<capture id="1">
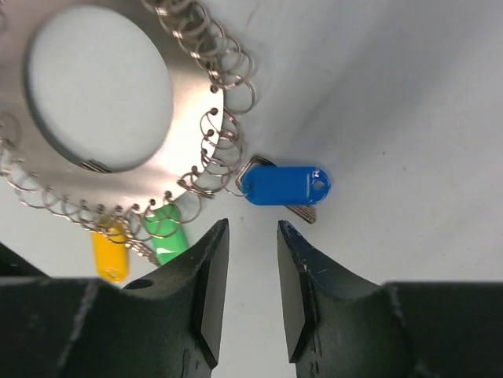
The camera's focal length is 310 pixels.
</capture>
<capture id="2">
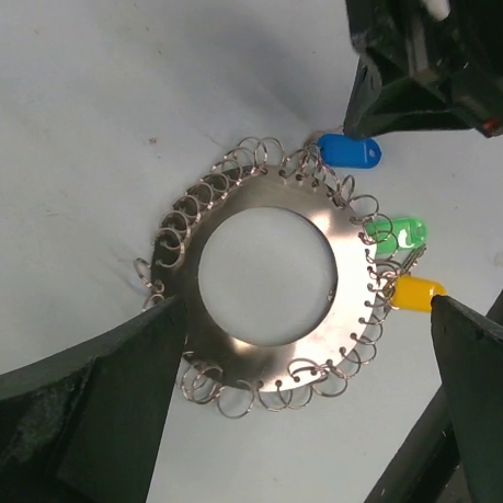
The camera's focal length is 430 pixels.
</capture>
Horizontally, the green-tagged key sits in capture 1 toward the left.
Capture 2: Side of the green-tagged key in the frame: right.
